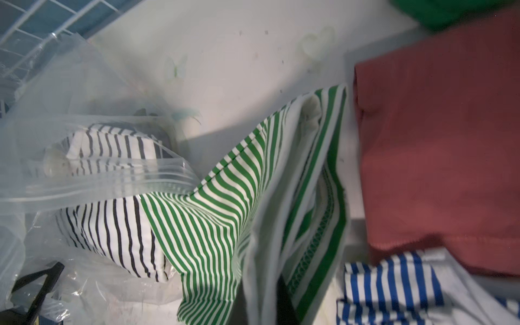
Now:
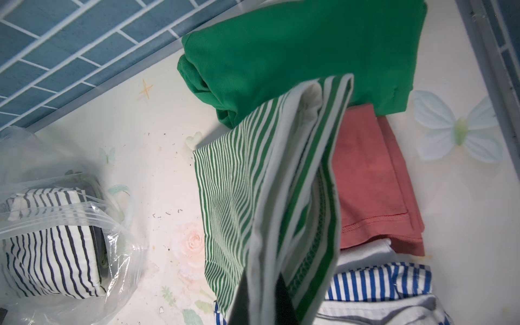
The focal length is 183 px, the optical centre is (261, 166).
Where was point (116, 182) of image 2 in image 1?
[183, 104]
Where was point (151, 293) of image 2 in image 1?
hidden
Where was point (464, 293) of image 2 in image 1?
out of view
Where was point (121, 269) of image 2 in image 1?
hidden
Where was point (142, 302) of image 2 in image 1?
hidden
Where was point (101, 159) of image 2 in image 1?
[168, 73]
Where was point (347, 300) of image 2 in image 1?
out of view
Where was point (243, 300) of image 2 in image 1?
on the gripper
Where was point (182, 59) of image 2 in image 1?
out of view
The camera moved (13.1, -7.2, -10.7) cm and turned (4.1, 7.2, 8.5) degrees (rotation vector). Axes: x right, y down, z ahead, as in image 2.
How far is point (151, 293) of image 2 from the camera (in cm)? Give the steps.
In image 1: hidden, so can't triangulate
Estimated depth ≈ 33.2 cm
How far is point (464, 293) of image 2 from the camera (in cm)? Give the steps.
In image 1: out of view, so can't triangulate
Estimated depth ≈ 22.2 cm
